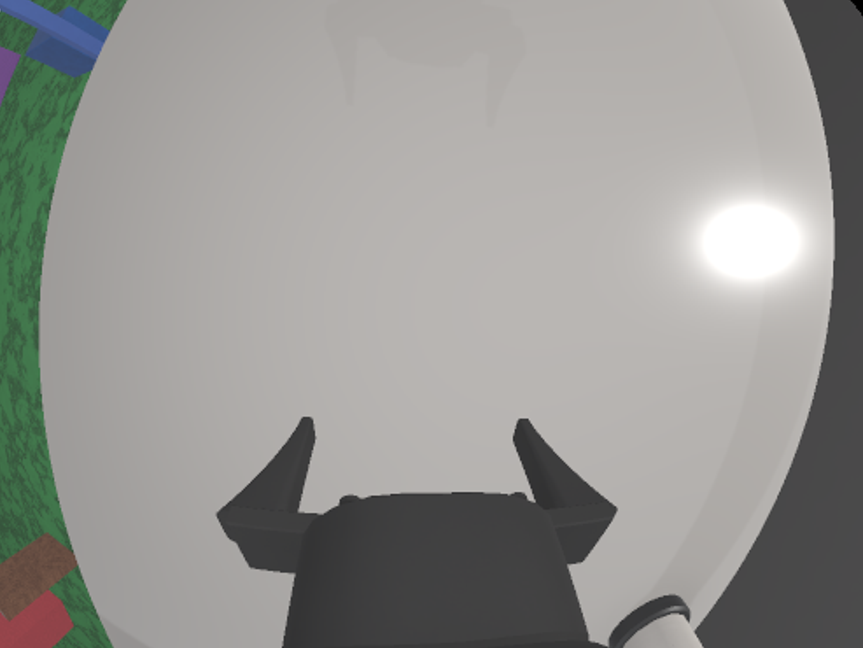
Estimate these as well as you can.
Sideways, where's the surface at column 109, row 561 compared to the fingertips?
left 344 mm
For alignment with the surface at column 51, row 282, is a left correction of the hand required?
yes
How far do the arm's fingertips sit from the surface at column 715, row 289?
242 mm
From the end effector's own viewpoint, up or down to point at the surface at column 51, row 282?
up
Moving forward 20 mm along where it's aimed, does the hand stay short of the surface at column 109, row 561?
yes
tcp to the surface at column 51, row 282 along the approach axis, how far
157 mm
